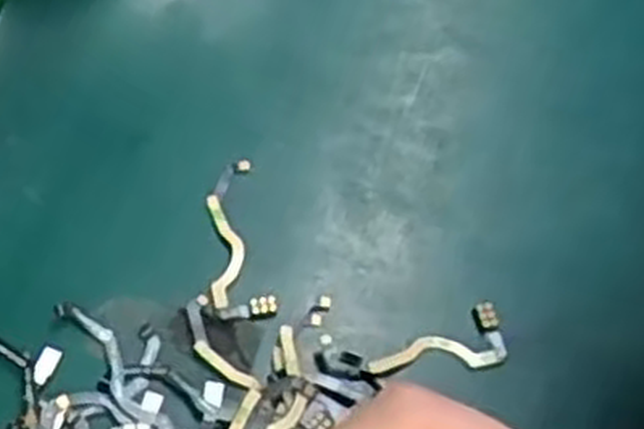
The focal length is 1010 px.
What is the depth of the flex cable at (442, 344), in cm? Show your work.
Endpoints: (370, 375), (495, 309)
Actual span ≈ 4.0 cm
Apparent span = sqrt((495 - 370)^2 + (375 - 309)^2) = 141 px
Distance from the camera = focal length * actual span / apparent span = 1010 * 4.0 / 141 = 28.7 cm
